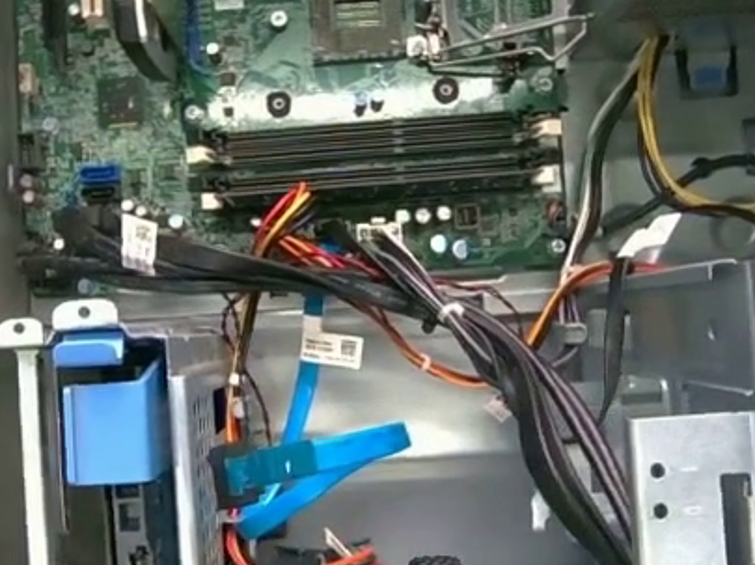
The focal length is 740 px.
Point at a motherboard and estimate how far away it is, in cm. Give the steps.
Position in the image: (252, 23)
Endpoints: (19, 63), (562, 63)
Size in the image = 562 - 19 = 543 px
Physical size ≈ 24.6 cm
Distance from the camera = focal length · physical size / size in the image = 740 · 24.6 / 543 = 33.5 cm
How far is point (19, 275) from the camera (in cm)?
32.9
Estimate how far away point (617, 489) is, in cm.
22.3
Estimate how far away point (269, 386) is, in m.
0.341
